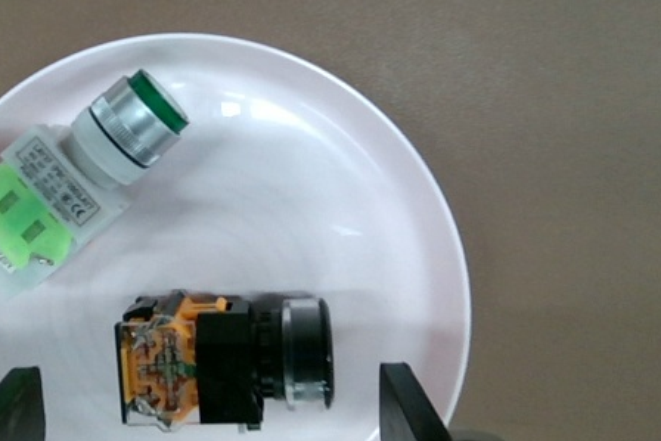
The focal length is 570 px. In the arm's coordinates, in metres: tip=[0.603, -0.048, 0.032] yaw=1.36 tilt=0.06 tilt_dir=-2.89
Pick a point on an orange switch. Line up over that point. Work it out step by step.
Orange switch: at (223, 360)
Where the gripper would land: (213, 361)
Gap right in the image ≈ 0.003 m
Gap up in the image ≈ 0.001 m
Image right, in the arm's axes = (cos(yaw), sin(yaw)) = (cos(1.36), sin(1.36)) = (0.209, 0.978)
Image up, in the arm's axes = (-sin(yaw), cos(yaw)) = (-0.978, 0.209)
Move = gap right * image right + gap up * image up = 0.003 * (0.209, 0.978) + 0.001 * (-0.978, 0.209) = (0.000, 0.003) m
New position = tip + move = (0.603, -0.048) + (0.000, 0.003) = (0.603, -0.045) m
Length of the move = sqrt(0.000^2 + 0.003^2) = 0.003 m
Lined up already (within 0.02 m)? 0.003 < 0.02, so yes
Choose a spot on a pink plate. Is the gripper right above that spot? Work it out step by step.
Pink plate: at (393, 210)
Where the gripper would land: (213, 361)
Gap right in the image ≈ 0.059 m
Gap up in the image ≈ 0.043 m
Image right, in the arm's axes = (cos(yaw), sin(yaw)) = (cos(1.36), sin(1.36)) = (0.209, 0.978)
Image up, in the arm's axes = (-sin(yaw), cos(yaw)) = (-0.978, 0.209)
Move = gap right * image right + gap up * image up = 0.059 * (0.209, 0.978) + 0.043 * (-0.978, 0.209) = (-0.030, 0.067) m
New position = tip + move = (0.603, -0.048) + (-0.030, 0.067) = (0.573, 0.019) m
Length of the move = sqrt((-0.030)^2 + 0.067^2) = 0.073 m
Lined up (within 0.02 m)? 0.073 >= 0.02, so no
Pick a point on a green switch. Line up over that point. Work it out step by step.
Green switch: at (61, 188)
Where the gripper would land: (213, 361)
Gap right in the image ≈ -0.044 m
Gap up in the image ≈ 0.054 m
Image right, in the arm's axes = (cos(yaw), sin(yaw)) = (cos(1.36), sin(1.36)) = (0.209, 0.978)
Image up, in the arm's axes = (-sin(yaw), cos(yaw)) = (-0.978, 0.209)
Move = gap right * image right + gap up * image up = -0.044 * (0.209, 0.978) + 0.054 * (-0.978, 0.209) = (-0.062, -0.032) m
New position = tip + move = (0.603, -0.048) + (-0.062, -0.032) = (0.541, -0.080) m
Length of the move = sqrt((-0.062)^2 + (-0.032)^2) = 0.070 m
Lined up already (within 0.02 m)? 0.070 >= 0.02, so no
